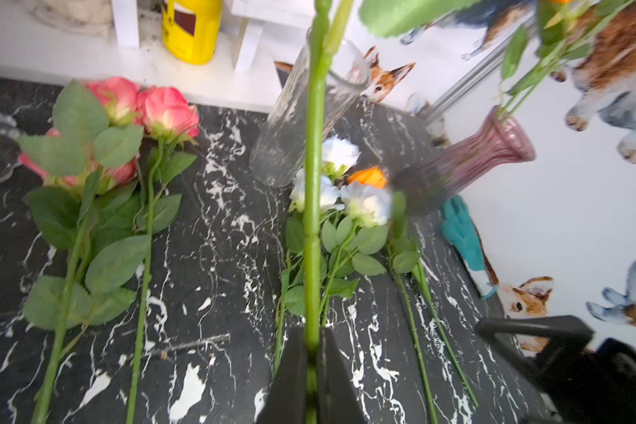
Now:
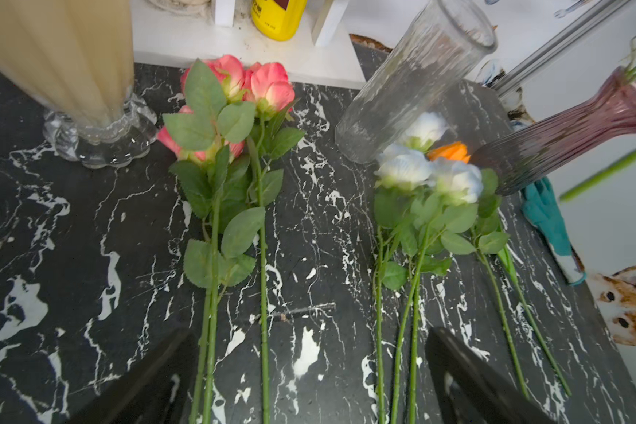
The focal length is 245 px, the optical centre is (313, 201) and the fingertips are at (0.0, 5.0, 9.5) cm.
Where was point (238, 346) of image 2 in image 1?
[100, 393]
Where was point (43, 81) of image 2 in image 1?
out of view
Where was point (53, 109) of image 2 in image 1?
out of view
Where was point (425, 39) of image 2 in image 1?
[302, 76]
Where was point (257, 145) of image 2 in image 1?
[151, 169]
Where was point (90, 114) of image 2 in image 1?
out of view
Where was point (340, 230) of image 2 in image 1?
[245, 255]
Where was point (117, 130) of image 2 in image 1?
out of view
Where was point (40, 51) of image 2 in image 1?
out of view
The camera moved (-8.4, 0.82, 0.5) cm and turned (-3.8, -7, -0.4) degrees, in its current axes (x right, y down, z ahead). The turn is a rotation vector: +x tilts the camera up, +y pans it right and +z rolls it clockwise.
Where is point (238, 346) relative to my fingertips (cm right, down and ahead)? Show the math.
In image 1: (100, 393)
Lens distortion: small
Corrected for the turn = (100, 393) rotated by (3.8, 7, 0.4) degrees = (154, 352)
Shift in x = 154 - 238 = -84 px
Pixels from centre = 154 - 313 = -159 px
Depth = (focal length * move right - pixels from centre * move ahead) / shift = (245 * (-8.4) - (-159) * 0.5) / (-84) = (-2058 - (-79.5)) / (-84) = -1978.5 / (-84) = 23.6 cm
Right of the camera ~ -7.2 cm
Down from the camera ~ 13.0 cm
Offset = (right, down, depth) - fingertips = (-7.2, 13.0, 23.6) - (0.0, 5.0, 9.5) = (-7.2, 8.0, 14.1) cm
If I closed now, would that point be between the fingertips? no
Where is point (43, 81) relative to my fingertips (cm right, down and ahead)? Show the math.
In image 1: out of view, so can't triangulate
Estimated depth ~ 15.8 cm
Right of the camera ~ -17.5 cm
Down from the camera ~ -7.3 cm
Offset = (right, down, depth) - fingertips = (-17.5, -7.3, 15.8) - (0.0, 5.0, 9.5) = (-17.5, -12.3, 6.3) cm
If I closed now, would that point be between the fingertips? no
